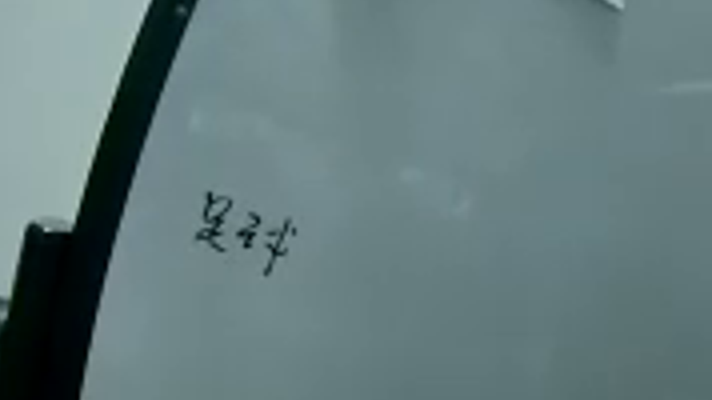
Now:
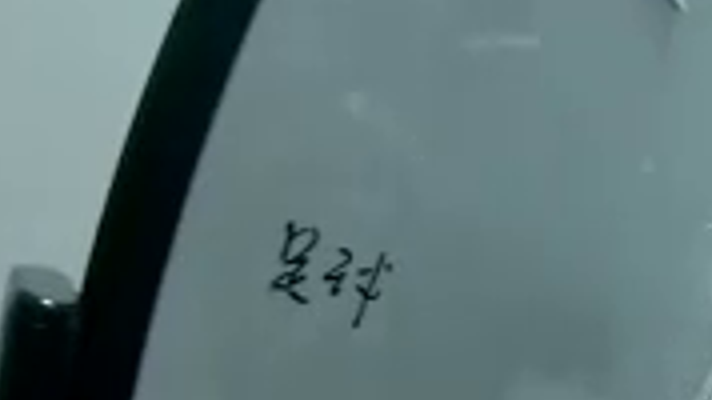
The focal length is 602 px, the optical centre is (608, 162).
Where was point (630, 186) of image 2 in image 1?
[572, 178]
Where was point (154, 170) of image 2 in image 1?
[114, 153]
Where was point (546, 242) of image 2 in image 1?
[464, 224]
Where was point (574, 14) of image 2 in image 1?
[475, 26]
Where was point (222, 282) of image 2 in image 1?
[159, 245]
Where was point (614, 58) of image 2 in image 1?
[532, 60]
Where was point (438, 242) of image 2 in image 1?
[341, 215]
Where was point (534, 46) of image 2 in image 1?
[429, 56]
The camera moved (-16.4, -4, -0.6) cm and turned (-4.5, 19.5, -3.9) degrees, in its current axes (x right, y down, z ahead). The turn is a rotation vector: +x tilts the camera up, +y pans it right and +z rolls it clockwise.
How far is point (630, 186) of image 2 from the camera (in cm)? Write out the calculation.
In image 1: (572, 178)
Lens distortion: small
Without the rotation = (572, 178) rotated by (4.5, -19.5, 3.9) degrees = (354, 119)
Shift in x = 354 - 630 = -276 px
Pixels from centre = 354 - 608 = -254 px
Depth = (focal length · move right - pixels from centre · move ahead) / shift = (602 · (-16.4) - (-254) · (-0.6)) / (-276) = (-9872.8 - 152.4) / (-276) = -10025.2 / (-276) = 36.3 cm
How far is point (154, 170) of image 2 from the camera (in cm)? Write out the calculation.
In image 1: (114, 153)
Lens distortion: too large to triangulate
Depth ≈ 15.1 cm
